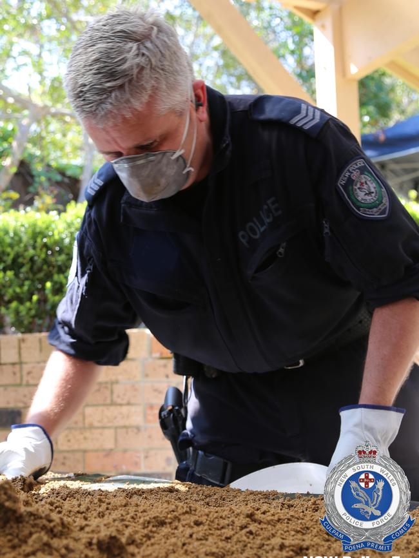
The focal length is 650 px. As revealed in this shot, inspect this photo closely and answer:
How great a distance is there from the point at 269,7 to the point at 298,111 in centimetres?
977

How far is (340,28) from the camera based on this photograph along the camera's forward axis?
8.86 feet

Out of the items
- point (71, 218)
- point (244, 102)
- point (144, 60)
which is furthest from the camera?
point (71, 218)

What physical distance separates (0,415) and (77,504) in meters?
3.05

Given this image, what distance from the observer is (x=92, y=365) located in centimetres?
211

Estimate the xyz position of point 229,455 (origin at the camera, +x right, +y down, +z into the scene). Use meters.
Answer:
(0.06, 0.53, 1.96)

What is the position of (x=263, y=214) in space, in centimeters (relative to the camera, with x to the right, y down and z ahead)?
(14, -17, 169)

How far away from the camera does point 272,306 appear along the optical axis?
1739mm

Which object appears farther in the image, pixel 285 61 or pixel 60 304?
pixel 285 61

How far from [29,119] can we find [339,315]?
726 centimetres

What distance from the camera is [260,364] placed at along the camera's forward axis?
1.82 meters

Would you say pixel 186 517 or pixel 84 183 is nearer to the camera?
pixel 186 517

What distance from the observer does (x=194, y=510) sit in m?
1.24

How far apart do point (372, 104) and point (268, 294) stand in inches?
410

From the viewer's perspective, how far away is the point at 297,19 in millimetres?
10438

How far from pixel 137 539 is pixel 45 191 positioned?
10134 millimetres

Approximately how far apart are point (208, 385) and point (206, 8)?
5.30 feet

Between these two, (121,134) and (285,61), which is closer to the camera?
(121,134)

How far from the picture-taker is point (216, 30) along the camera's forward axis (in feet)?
9.14

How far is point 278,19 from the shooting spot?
10742 millimetres

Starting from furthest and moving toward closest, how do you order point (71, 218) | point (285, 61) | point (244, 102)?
point (285, 61) → point (71, 218) → point (244, 102)

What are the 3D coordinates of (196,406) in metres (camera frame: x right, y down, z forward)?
(-0.04, 0.41, 2.09)

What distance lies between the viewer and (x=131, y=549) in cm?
101
